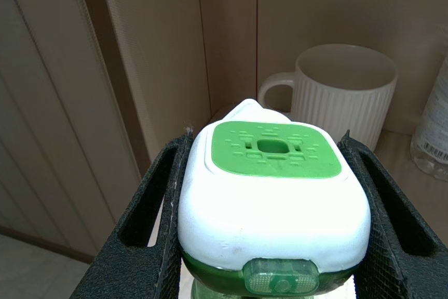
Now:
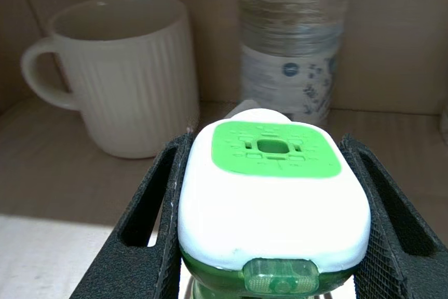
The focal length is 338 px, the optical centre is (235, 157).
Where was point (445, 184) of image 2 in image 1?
out of view
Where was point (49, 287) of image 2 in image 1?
hidden
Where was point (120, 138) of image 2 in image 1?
hidden
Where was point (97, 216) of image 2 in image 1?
hidden
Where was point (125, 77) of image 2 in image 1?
[349, 113]
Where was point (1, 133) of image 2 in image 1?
hidden
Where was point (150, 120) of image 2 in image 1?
hidden
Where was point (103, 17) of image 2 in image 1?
[321, 59]
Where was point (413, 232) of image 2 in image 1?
on the gripper
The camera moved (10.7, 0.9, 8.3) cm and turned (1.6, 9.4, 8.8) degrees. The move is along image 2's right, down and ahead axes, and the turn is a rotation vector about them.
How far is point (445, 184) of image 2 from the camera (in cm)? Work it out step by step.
Same point in image 1: out of view, so can't triangulate
Estimated depth ≈ 22.5 cm
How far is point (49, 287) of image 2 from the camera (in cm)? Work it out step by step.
Same point in image 1: hidden, so can't triangulate
Estimated depth ≈ 17.6 cm
